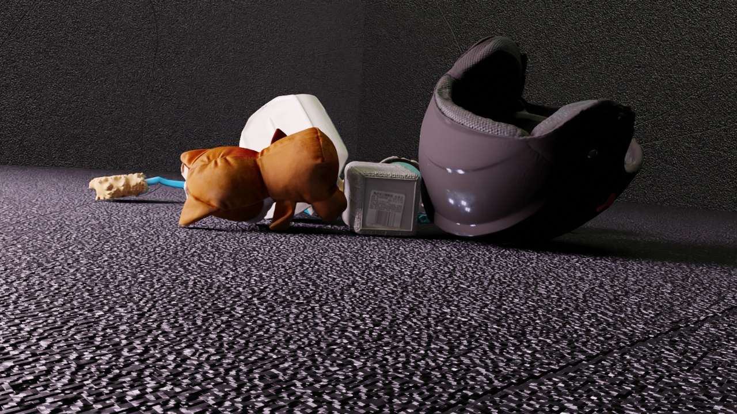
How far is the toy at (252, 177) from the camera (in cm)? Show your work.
Edges: (179, 223), (343, 193)
Actual size: about 20.7 cm
Apparent size = sqrt((343 - 179)^2 + (223 - 193)^2) = 167 px
Focal length: about 530 px
Distance from the camera = focal length * actual size / apparent size = 530 * 20.7 / 167 = 65.7 cm
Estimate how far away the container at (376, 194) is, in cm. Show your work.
Edges: (344, 195), (420, 195)
Actual size: about 9.9 cm
Apparent size = 420 - 344 = 76 px
Distance from the camera = focal length * actual size / apparent size = 530 * 9.9 / 76 = 69.0 cm
